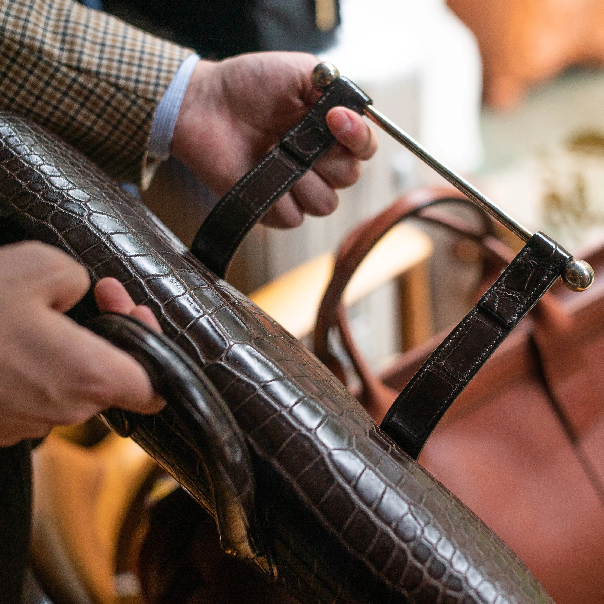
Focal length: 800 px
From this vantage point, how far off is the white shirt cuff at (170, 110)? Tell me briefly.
I'd estimate 52.8 centimetres.
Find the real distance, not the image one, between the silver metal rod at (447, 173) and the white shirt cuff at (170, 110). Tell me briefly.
They're about 19.5 centimetres apart.
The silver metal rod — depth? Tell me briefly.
Its depth is about 44.0 centimetres.
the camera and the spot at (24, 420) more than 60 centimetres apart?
Nope.
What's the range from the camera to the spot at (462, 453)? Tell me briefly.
56.0 centimetres from the camera.
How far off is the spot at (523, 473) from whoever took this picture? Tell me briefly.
56.4 centimetres or so.
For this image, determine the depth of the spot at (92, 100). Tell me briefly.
Somewhere near 50.5 centimetres.
